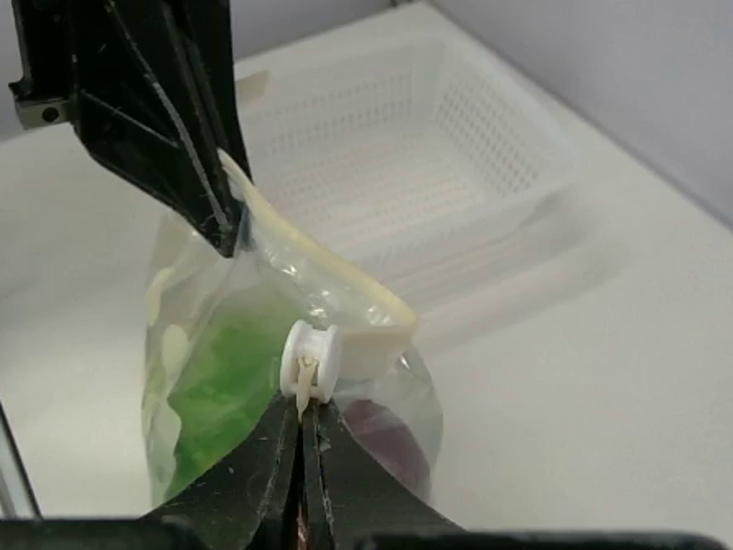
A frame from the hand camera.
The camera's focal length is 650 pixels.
**Which object, point [91, 481] or point [10, 292], has more distance to the camera?**
point [10, 292]

**closer one? point [699, 233] / point [471, 443]**
point [471, 443]

**Depth of point [231, 321] from the viewer (millimeters)?**
201 mm

